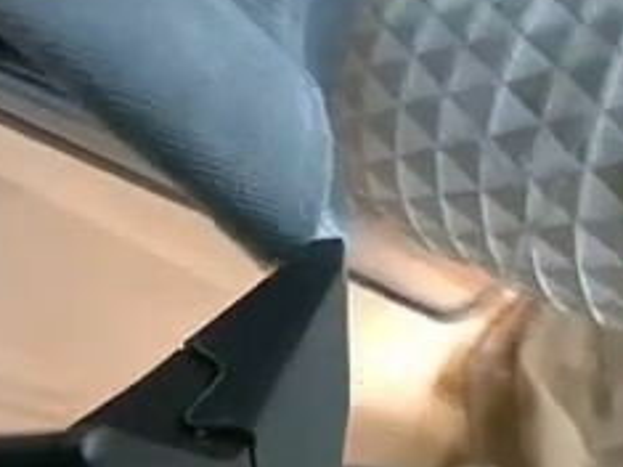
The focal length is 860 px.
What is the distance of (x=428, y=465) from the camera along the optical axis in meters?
0.431

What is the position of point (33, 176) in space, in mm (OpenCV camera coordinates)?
(-74, -17, 257)

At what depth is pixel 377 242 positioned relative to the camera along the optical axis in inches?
14.34

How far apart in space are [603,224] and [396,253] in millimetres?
146

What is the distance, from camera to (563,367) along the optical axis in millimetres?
476

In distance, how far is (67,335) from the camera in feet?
0.920

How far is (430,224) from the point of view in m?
0.297

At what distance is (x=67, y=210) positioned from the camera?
0.879 ft

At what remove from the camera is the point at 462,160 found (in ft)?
0.880

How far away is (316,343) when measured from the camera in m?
0.082

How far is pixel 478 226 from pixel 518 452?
0.225 m

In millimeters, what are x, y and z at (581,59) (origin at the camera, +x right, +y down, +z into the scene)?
(79, -51, 239)

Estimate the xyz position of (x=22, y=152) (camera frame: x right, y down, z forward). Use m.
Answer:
(-0.076, -0.023, 0.253)

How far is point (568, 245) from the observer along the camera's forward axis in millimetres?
250
